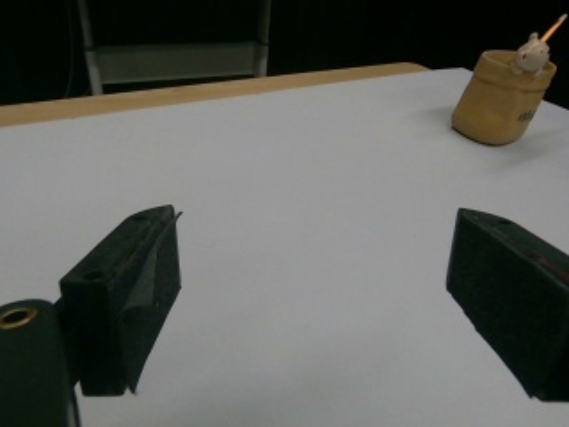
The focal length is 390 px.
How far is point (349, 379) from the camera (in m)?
0.184
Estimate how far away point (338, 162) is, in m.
0.349
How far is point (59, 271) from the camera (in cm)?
21.8
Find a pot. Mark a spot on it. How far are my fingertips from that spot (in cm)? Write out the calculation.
Where the fingertips would meet: pixel (308, 239), depth ≈ 11.4 cm
Pot: pixel (502, 96), depth ≈ 37.9 cm
Forward = object depth - fingertip depth = 37.9 - 11.4 = 26.5 cm
Right of the fingertips ≈ 21.4 cm
Down from the fingertips ≈ -12.3 cm
Straight-line distance = √(forward² + right² + down²) = √(26.5² + 21.4² + (-12.3)²) = 36.2 cm
